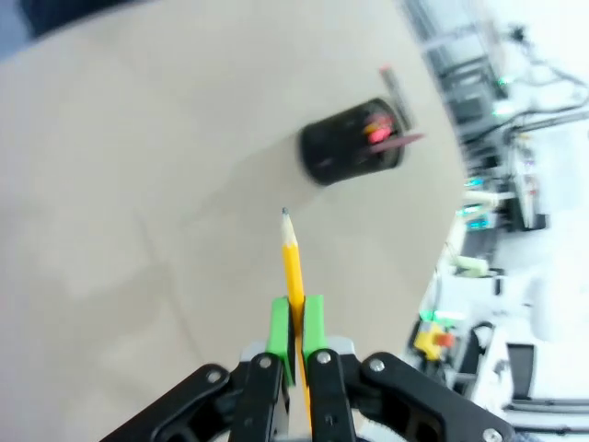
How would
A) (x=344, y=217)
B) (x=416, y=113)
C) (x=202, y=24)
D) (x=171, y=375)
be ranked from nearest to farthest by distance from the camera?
(x=171, y=375) → (x=202, y=24) → (x=344, y=217) → (x=416, y=113)

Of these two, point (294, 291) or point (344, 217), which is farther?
point (344, 217)

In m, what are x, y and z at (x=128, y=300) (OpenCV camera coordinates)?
(-0.138, 0.059, 0.246)

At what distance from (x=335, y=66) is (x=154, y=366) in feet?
1.481

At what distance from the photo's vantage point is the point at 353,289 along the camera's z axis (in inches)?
17.48

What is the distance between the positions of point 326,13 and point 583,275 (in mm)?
3261

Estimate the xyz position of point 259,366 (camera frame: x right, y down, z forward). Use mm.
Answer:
(-12, 46, 104)

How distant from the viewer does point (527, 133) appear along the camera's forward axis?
214.9 centimetres

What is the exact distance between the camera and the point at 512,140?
2.138 m

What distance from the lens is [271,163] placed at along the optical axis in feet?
1.186

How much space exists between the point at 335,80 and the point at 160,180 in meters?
0.307

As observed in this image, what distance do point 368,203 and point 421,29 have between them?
3.657 m

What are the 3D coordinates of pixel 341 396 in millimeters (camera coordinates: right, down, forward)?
(13, 48, 88)

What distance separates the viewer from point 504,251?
313.0cm

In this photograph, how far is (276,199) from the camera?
36.3 cm

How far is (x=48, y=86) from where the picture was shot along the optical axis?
20.2cm

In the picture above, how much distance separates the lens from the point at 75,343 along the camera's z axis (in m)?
0.210

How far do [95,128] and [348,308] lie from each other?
14.24 inches

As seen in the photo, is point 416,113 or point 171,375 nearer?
point 171,375

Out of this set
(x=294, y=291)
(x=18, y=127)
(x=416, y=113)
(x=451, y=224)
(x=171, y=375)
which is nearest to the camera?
(x=294, y=291)

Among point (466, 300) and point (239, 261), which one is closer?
point (239, 261)

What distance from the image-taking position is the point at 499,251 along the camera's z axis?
3183mm

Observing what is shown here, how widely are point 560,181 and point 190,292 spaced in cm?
253.8
